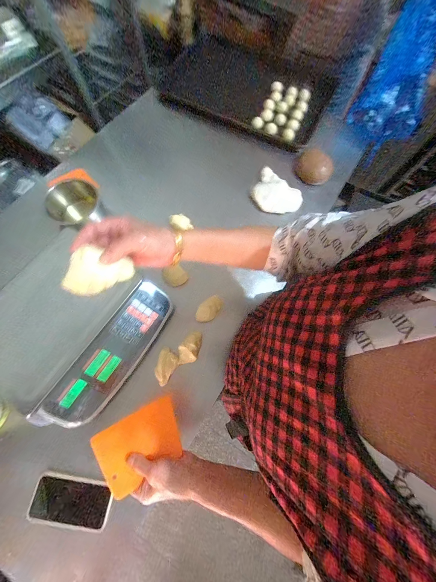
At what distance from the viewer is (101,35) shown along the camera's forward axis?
3.983 ft

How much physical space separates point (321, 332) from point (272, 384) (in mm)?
84

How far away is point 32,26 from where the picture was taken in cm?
94.0

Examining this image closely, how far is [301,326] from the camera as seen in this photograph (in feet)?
0.767

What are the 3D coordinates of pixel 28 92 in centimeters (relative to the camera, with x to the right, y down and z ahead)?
(-88.6, -92.9, 97.9)

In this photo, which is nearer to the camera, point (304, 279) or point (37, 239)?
point (304, 279)

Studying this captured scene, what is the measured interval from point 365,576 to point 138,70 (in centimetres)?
202.2

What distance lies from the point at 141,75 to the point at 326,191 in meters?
1.446

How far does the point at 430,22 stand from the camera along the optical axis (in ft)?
0.790

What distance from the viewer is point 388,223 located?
0.659 ft

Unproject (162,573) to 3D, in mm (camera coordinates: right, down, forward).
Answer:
(-251, 1279, 948)

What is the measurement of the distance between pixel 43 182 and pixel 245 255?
5.072 feet

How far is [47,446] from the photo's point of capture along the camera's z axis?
60.7cm

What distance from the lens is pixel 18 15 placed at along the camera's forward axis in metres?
0.917

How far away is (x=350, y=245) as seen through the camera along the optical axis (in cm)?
23.3

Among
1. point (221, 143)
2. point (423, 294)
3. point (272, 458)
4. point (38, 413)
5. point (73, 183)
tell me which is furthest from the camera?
point (221, 143)

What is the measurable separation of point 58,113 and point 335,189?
138.0cm

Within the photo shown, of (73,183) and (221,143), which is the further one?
(221,143)

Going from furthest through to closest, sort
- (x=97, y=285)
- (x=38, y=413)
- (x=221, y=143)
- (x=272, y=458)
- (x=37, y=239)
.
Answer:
(x=37, y=239) → (x=221, y=143) → (x=38, y=413) → (x=97, y=285) → (x=272, y=458)

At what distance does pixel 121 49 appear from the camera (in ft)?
3.961

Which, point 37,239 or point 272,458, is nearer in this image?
point 272,458

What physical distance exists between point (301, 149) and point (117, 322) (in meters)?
0.755

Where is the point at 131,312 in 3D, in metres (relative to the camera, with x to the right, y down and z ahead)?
(-0.196, 0.048, 0.474)
